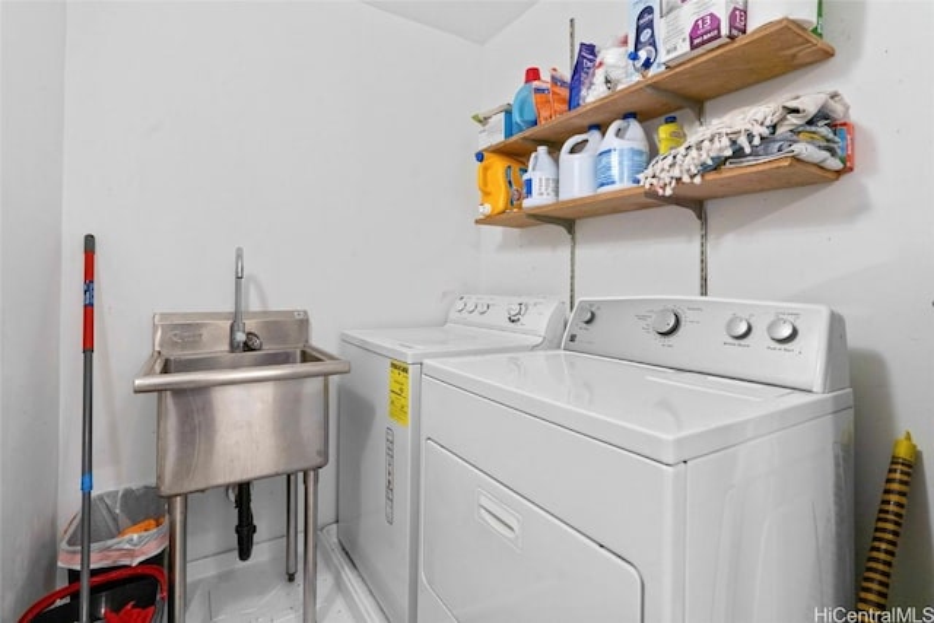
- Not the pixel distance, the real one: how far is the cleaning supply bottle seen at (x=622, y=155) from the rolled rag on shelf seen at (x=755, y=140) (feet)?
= 1.4
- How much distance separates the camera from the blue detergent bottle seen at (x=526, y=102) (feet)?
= 7.0
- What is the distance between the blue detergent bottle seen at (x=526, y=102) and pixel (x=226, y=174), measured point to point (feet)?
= 3.9
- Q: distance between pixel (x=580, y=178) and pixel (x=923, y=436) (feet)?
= 3.9
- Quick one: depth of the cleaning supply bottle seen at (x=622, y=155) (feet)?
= 5.7
